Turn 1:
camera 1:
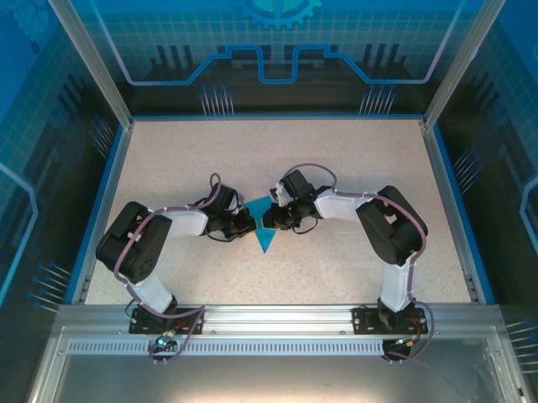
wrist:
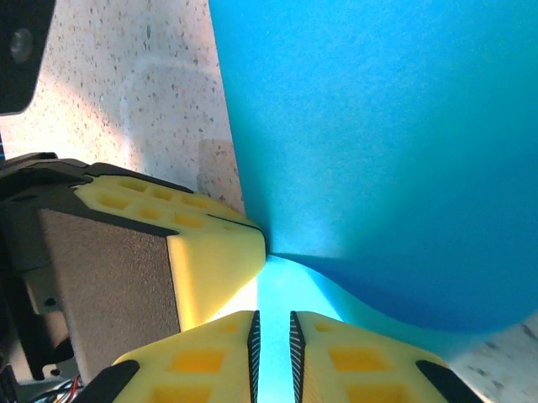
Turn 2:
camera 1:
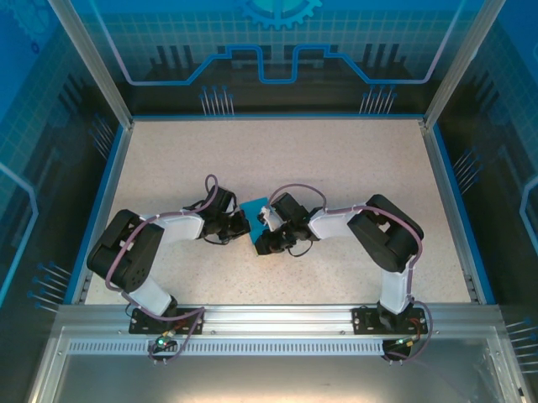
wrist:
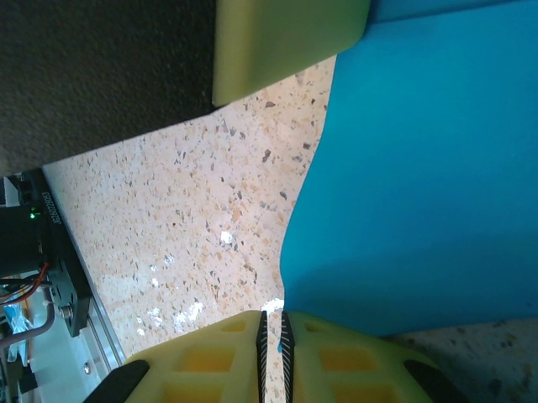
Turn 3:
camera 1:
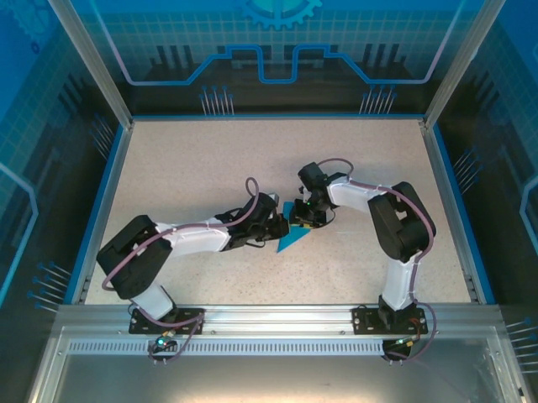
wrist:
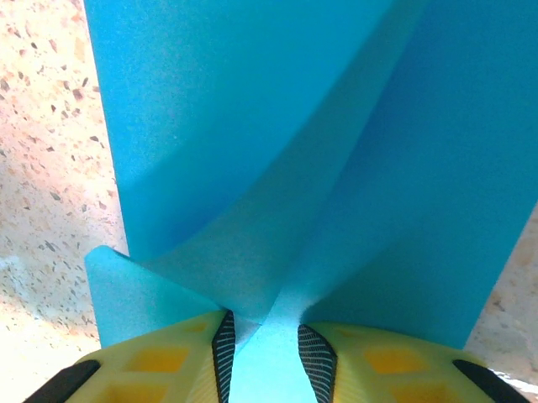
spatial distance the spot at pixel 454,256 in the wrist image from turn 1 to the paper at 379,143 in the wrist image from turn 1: 3 cm.
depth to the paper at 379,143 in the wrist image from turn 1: 9 cm.
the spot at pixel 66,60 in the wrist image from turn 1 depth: 23 cm.
